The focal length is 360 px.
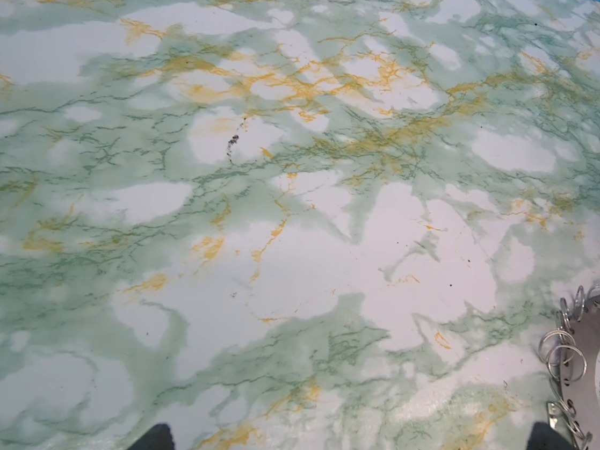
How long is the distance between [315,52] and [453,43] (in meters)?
0.141

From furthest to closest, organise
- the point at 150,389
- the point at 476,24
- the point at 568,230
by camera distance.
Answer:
the point at 476,24
the point at 568,230
the point at 150,389

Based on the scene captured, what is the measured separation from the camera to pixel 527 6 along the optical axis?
0.386 meters

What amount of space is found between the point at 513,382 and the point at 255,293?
164mm

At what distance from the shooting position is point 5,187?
0.682ft

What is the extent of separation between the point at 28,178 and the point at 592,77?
0.497m

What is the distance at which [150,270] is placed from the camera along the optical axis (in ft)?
0.659

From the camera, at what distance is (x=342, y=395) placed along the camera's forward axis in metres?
0.187

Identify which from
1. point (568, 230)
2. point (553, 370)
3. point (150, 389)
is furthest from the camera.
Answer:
point (568, 230)

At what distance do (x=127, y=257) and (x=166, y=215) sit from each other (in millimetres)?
29

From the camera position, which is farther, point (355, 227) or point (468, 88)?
point (468, 88)

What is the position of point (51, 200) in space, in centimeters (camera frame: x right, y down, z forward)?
(-12.7, -1.2, 20.8)

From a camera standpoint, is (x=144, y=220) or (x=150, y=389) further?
(x=144, y=220)

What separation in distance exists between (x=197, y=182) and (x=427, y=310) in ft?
0.517

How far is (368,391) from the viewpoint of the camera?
0.624ft

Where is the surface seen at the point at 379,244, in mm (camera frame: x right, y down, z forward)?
(53, 11, 229)

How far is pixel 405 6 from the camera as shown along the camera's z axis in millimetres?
338

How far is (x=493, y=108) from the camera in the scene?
0.303 m

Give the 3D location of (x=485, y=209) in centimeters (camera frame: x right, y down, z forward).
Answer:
(14.1, -1.1, 25.5)

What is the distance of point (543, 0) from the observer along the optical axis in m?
0.399

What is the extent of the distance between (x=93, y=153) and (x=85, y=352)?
4.09 inches

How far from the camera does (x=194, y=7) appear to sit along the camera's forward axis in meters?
0.285

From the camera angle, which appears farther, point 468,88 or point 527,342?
point 468,88
